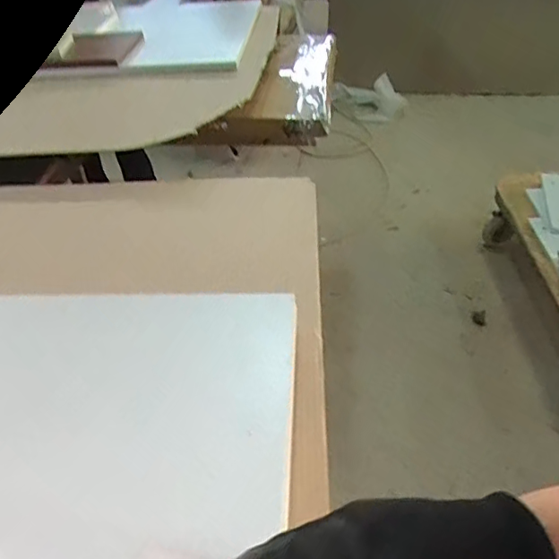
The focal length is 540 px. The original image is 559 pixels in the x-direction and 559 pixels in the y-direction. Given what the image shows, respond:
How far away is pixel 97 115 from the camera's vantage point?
4.277 feet

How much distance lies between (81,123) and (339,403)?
98.9 centimetres

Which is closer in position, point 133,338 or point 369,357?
point 133,338

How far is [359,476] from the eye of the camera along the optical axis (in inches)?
54.96

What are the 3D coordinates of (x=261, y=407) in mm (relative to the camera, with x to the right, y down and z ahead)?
(-22, 152, 647)

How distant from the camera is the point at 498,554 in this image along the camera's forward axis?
0.26 m

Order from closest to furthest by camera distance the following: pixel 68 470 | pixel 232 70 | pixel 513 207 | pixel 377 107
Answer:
1. pixel 68 470
2. pixel 232 70
3. pixel 513 207
4. pixel 377 107

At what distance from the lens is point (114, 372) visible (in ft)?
2.10

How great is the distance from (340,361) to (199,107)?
0.82 m

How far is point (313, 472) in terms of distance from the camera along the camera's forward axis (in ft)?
1.61

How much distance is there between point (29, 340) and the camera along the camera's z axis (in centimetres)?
62.2

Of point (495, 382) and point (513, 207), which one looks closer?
point (495, 382)

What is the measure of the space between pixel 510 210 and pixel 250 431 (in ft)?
5.06

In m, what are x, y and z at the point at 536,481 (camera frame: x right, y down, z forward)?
(0.663, 0.522, 1.405)

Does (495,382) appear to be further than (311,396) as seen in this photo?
Yes

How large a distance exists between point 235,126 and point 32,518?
87.4 centimetres

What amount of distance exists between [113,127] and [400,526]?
4.078 feet

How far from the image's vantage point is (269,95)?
48.60 inches

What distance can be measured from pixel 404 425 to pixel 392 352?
0.24 m

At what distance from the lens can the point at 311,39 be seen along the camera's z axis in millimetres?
1462

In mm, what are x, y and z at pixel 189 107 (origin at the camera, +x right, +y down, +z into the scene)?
(-212, -406, 1282)

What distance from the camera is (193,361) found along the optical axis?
0.65 metres

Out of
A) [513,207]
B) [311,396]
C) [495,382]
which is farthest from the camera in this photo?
[513,207]
